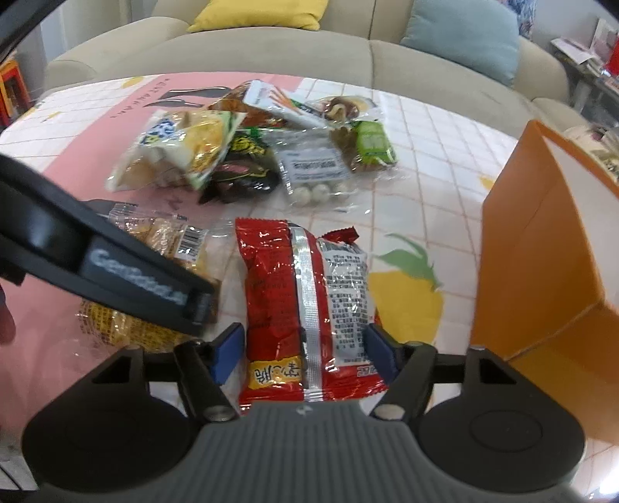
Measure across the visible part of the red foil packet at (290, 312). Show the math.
True size ≈ 5.9 cm
Edge pixels: (247, 313), (367, 311)
Apparent size = √((367 − 247)² + (313 − 311)²) = 120 px
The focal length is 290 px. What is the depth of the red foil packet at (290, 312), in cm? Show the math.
Distance = focal length × true size ÷ apparent size = 290 × 5.9 ÷ 120 = 14.3 cm
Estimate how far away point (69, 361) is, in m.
0.138
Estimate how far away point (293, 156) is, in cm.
24.4
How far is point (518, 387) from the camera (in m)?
0.055
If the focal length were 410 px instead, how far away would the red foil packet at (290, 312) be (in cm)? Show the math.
Distance = focal length × true size ÷ apparent size = 410 × 5.9 ÷ 120 = 20.2 cm
